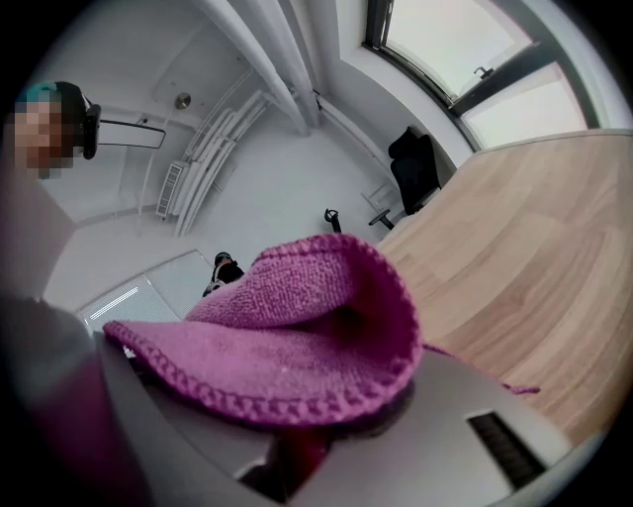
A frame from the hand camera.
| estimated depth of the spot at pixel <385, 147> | 1.37 metres |
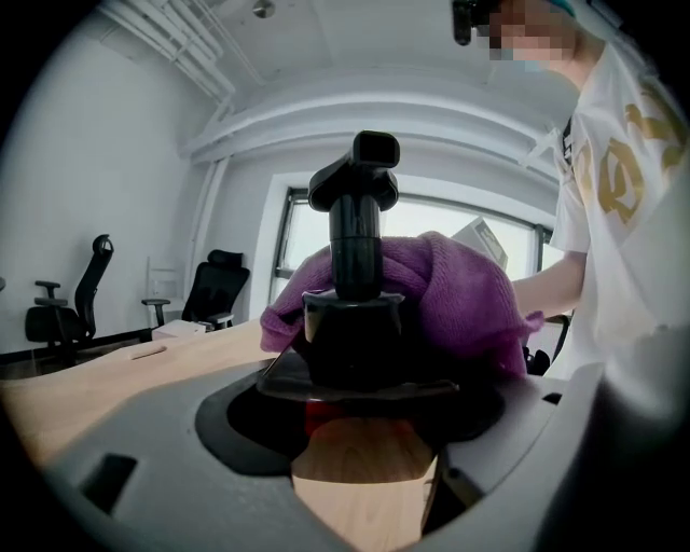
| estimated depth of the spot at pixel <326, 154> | 1.17 metres |
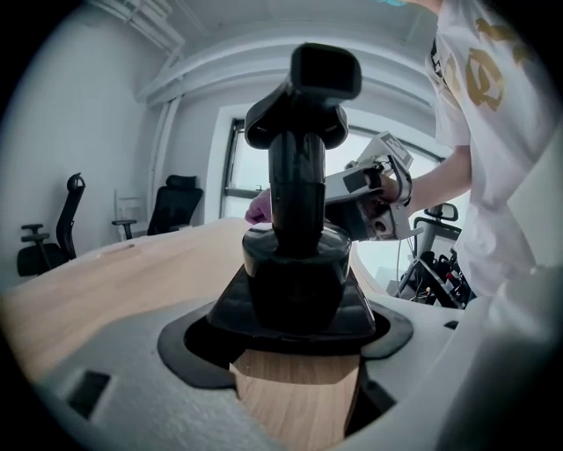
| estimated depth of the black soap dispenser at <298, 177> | 0.07 metres |
